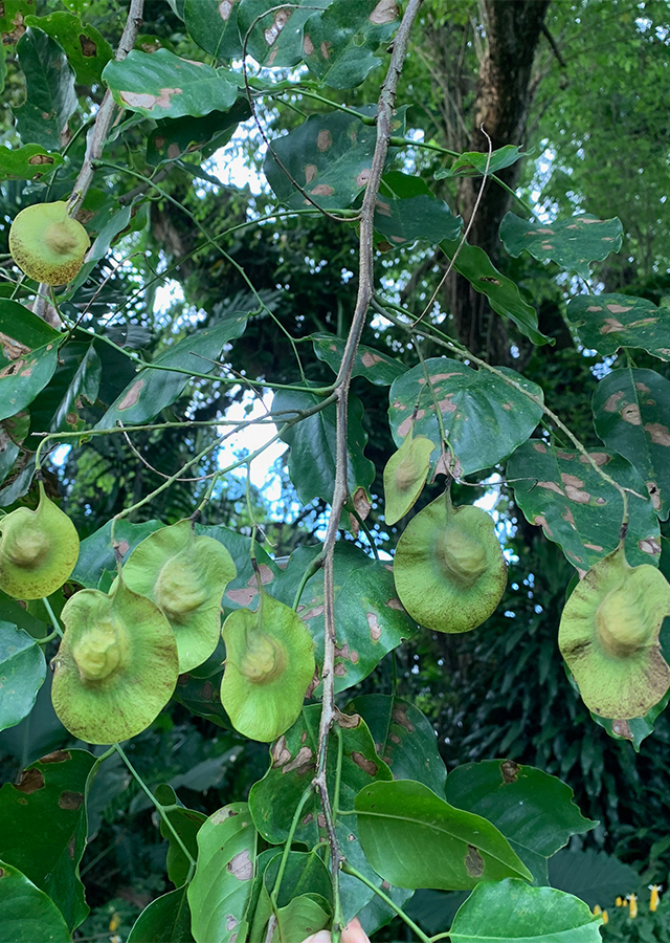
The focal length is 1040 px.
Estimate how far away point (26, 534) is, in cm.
40.7
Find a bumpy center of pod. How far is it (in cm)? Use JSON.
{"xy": [623, 621], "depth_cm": 35.2}
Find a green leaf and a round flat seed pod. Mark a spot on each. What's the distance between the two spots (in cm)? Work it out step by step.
Green leaf: pixel (429, 840), depth ≈ 36.9 cm
Round flat seed pod: pixel (112, 665), depth ≈ 35.7 cm
Offset across the image ≈ 12.8 cm
Depth offset = 36.9 − 35.7 = 1.2 cm
Distance = √(offset across the image² + depth offset²) = √(12.8² + 1.2²) = 12.9 cm
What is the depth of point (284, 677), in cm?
37.5
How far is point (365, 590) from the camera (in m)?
0.48
